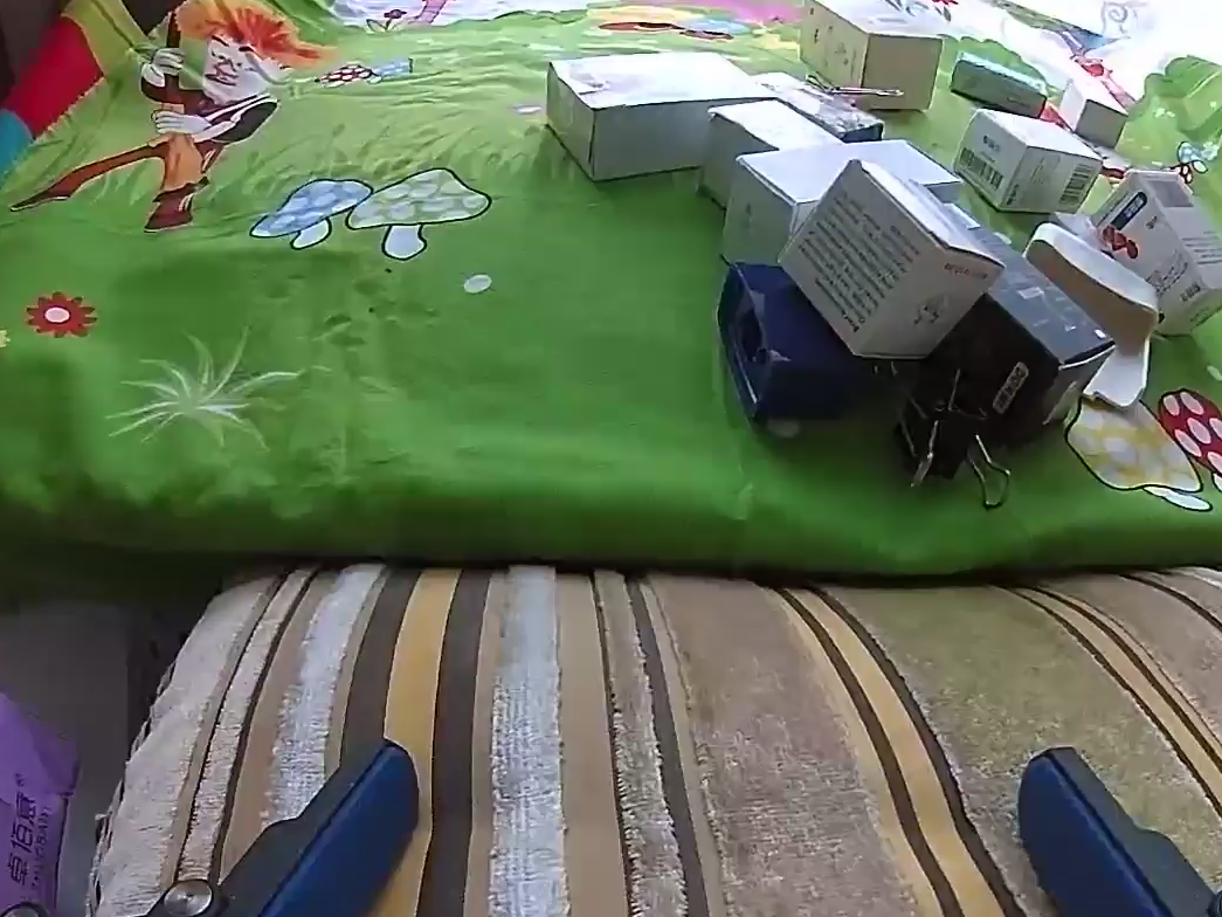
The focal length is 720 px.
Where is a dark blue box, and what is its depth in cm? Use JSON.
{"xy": [778, 362], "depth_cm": 18.9}
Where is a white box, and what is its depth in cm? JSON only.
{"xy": [889, 256], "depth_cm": 17.4}
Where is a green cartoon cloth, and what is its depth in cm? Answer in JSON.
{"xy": [379, 339], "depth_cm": 20.4}
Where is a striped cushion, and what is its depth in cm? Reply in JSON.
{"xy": [731, 783], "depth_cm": 11.1}
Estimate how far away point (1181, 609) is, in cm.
16.7
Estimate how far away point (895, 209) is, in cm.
16.9
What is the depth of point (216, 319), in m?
0.200
